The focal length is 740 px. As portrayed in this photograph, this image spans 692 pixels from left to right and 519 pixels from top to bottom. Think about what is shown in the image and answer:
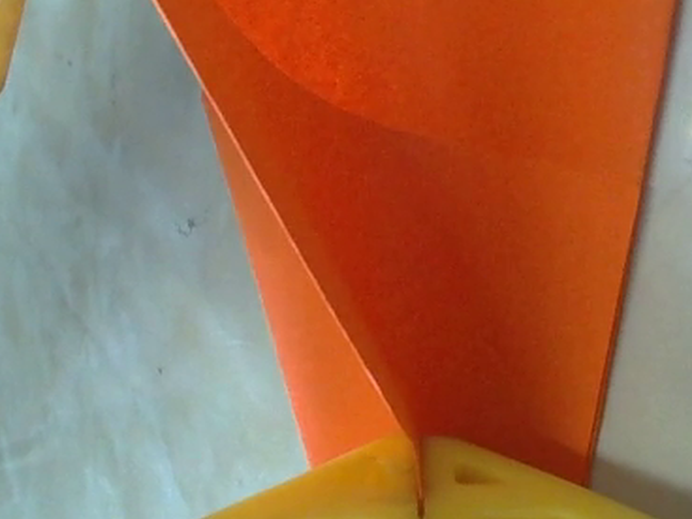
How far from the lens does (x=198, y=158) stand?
0.160 m

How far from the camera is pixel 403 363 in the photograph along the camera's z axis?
0.104m

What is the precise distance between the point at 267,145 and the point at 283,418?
4.9 cm

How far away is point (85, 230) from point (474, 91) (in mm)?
147

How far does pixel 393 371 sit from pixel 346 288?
1.4 cm

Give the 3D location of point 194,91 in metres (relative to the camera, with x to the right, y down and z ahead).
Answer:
(-0.033, -0.037, 0.161)

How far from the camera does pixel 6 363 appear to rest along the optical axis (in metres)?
0.270

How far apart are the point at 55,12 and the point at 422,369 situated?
0.192 meters

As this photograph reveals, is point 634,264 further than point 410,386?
No

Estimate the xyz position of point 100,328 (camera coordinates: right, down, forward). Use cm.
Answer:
(-6.4, 1.8, 20.3)

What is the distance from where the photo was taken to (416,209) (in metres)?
0.102

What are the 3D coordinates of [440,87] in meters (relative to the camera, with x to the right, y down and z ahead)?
(0.013, -0.023, 0.099)

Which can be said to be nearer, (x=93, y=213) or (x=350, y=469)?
(x=350, y=469)

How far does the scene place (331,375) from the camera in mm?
123

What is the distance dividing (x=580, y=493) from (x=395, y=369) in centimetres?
3.5

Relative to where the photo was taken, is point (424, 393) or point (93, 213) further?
point (93, 213)

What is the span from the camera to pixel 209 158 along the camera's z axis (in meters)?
0.156

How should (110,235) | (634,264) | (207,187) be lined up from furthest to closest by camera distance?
1. (110,235)
2. (207,187)
3. (634,264)

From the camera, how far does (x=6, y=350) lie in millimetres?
271

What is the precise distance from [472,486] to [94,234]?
0.506ft

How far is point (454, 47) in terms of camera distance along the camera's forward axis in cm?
9.7

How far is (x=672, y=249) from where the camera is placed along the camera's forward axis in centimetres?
7.7

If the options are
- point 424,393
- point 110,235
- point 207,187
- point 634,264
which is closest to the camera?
point 634,264
